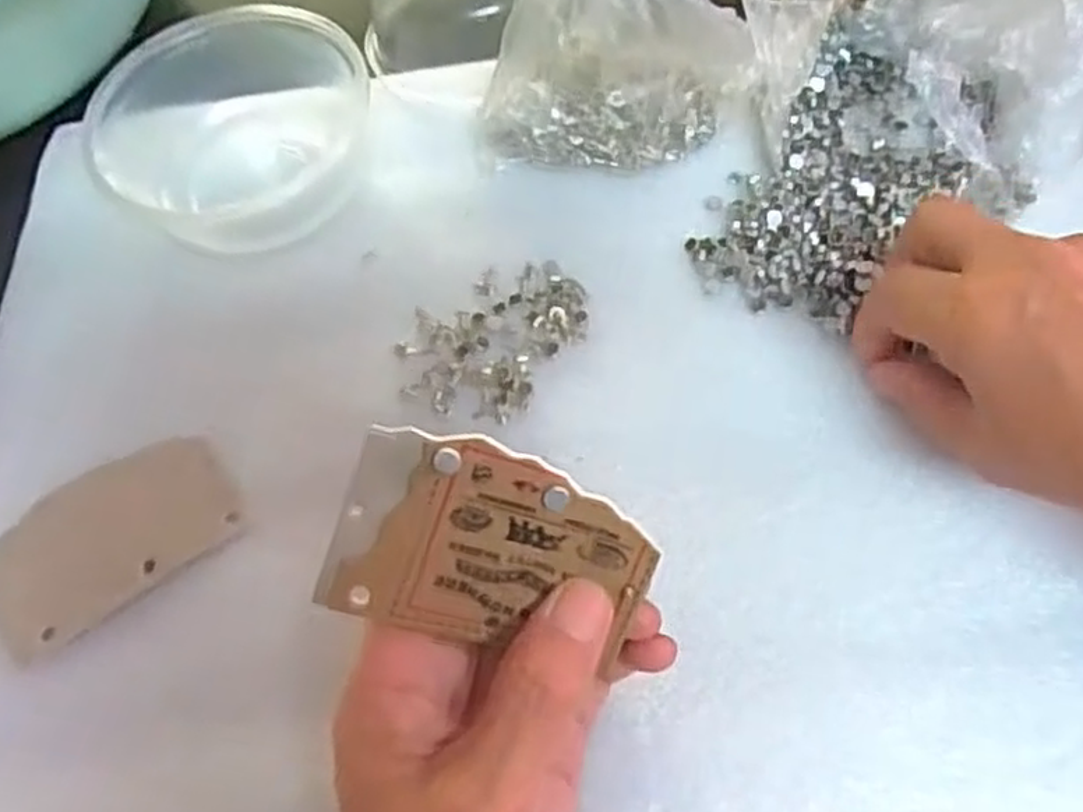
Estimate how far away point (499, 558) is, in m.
0.254
